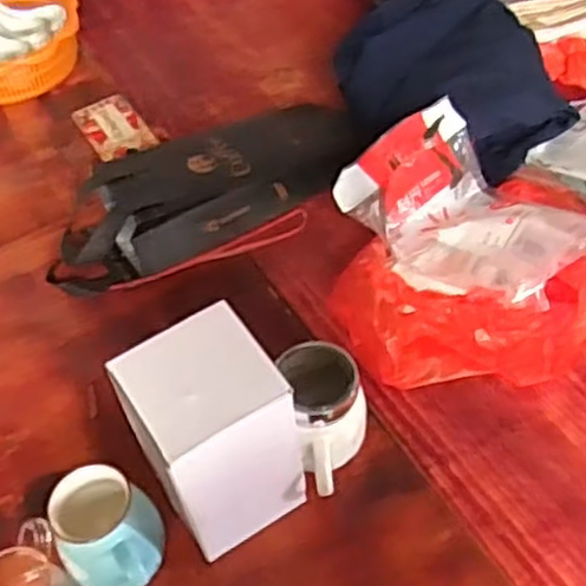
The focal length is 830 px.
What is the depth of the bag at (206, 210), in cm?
94.5
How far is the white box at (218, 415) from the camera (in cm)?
68.9
